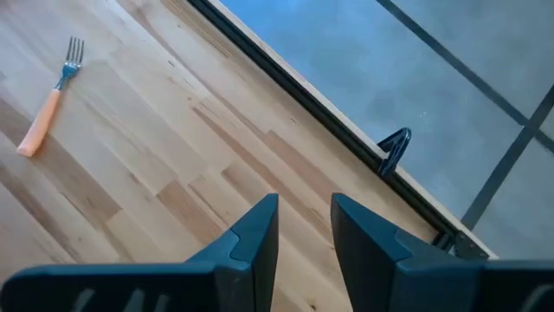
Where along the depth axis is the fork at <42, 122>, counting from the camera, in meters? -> 0.43 m
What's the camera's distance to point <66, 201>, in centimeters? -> 41 cm
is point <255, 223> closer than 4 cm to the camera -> no
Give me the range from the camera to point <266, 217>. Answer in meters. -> 0.08 m
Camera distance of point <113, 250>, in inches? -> 16 in
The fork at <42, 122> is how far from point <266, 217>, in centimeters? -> 50 cm
